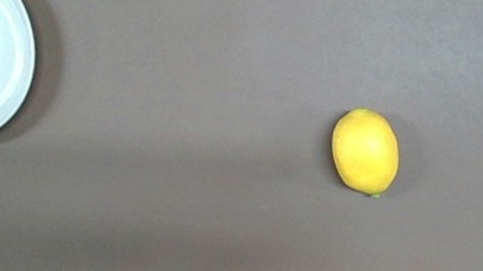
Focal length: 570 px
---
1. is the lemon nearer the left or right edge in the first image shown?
Right
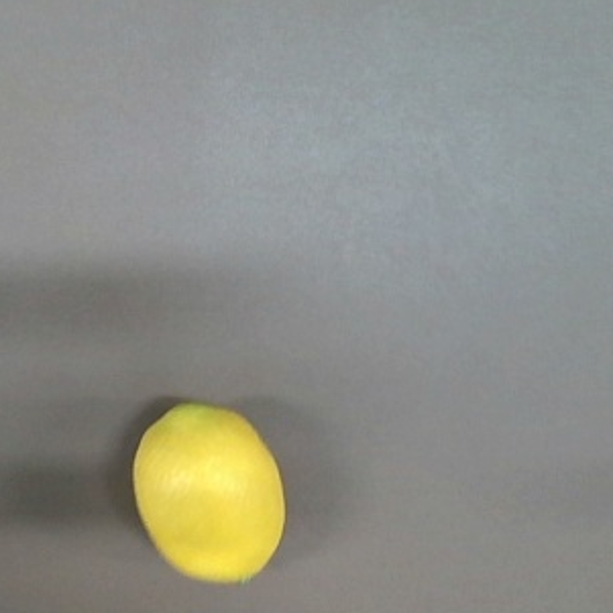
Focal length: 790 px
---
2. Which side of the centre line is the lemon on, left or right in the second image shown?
Left
